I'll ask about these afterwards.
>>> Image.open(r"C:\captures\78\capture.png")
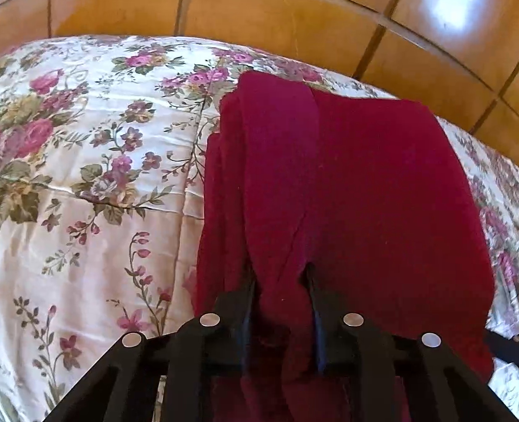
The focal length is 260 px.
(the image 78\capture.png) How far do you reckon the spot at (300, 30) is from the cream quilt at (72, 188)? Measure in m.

0.466 m.

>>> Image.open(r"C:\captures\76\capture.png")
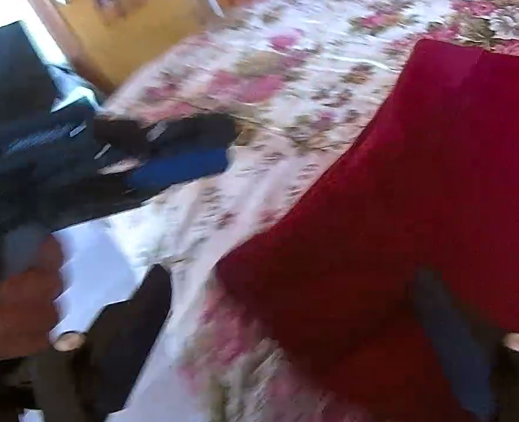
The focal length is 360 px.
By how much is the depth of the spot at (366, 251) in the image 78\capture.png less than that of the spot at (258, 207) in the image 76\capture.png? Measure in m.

0.192 m.

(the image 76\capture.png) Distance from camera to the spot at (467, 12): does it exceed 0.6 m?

No.

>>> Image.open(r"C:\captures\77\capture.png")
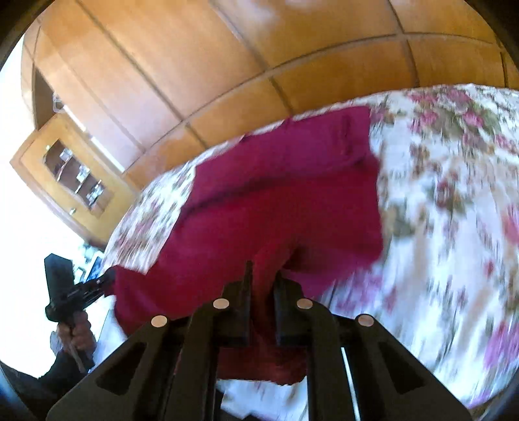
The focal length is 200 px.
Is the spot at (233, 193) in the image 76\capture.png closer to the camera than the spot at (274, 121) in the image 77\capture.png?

Yes.

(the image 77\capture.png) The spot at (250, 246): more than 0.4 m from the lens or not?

No.

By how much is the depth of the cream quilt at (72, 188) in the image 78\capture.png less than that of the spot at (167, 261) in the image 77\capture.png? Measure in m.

0.207 m.

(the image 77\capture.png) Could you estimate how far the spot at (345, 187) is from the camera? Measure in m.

0.238 m.

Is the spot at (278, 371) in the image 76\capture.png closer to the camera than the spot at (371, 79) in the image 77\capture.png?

Yes.

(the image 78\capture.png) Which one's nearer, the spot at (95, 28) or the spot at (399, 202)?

The spot at (399, 202).

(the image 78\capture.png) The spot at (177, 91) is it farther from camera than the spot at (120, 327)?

Yes.

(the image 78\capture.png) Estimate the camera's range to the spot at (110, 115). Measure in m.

0.211 m.

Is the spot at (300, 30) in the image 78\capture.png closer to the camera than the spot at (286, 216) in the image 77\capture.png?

No.

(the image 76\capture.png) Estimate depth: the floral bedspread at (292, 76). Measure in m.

0.429 m.

